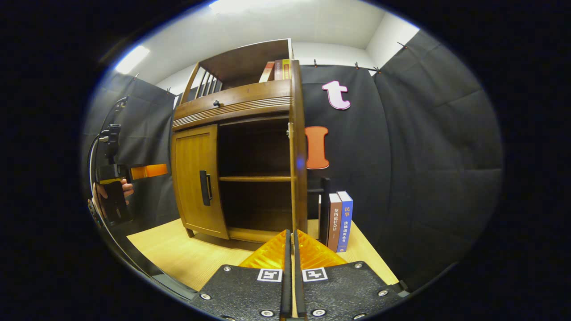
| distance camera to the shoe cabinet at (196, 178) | 20 in |
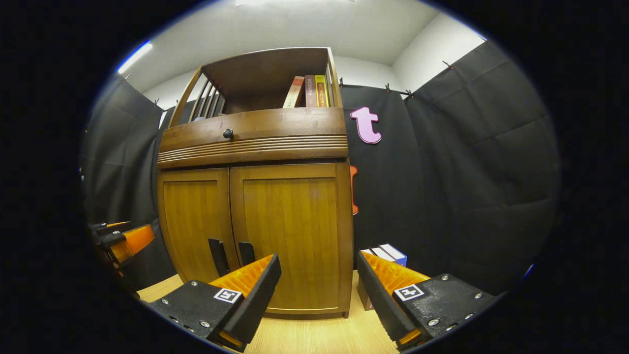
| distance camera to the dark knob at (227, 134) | 14 in |
